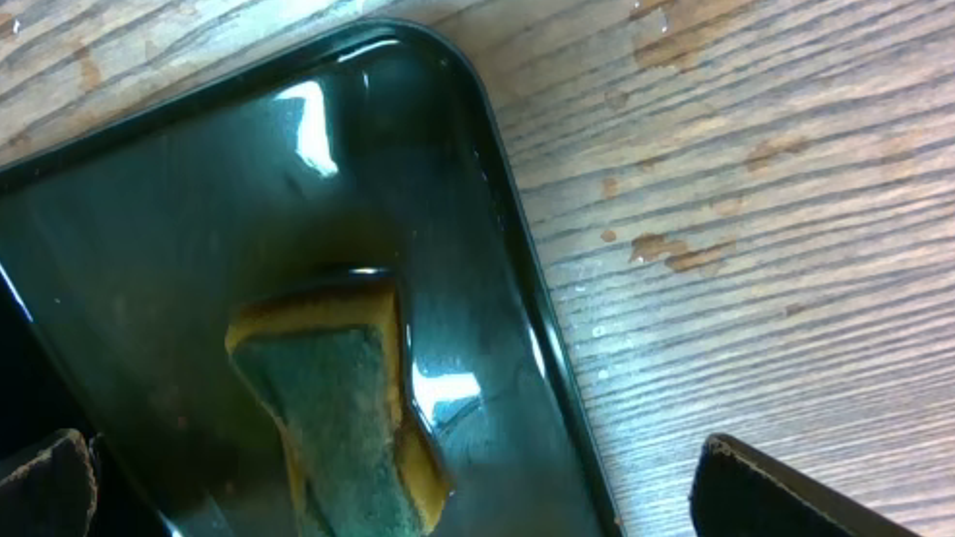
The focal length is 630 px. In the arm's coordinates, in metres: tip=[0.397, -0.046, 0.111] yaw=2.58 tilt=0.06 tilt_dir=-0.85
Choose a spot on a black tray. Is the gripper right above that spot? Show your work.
Black tray: pixel (163, 278)
Going straight down, the gripper lands at: (413, 201)
Error right in the image ≈ -0.086 m
Error up in the image ≈ -0.032 m
Image right, in the arm's axes = (cos(yaw), sin(yaw)) = (cos(2.58), sin(2.58)) = (-0.846, 0.533)
Image up, in the arm's axes = (-sin(yaw), cos(yaw)) = (-0.533, -0.846)
Move = error right · image right + error up · image up = -0.086 · (-0.846, 0.533) + (-0.032) · (-0.533, -0.846) = (0.090, -0.019) m
Target = tip + move = (0.397, -0.046) + (0.090, -0.019) = (0.487, -0.065) m
Length of the move = √(0.090² + (-0.019)²) = 0.092 m
Lined up (within 0.02 m)? 0.092 ≥ 0.02, so no
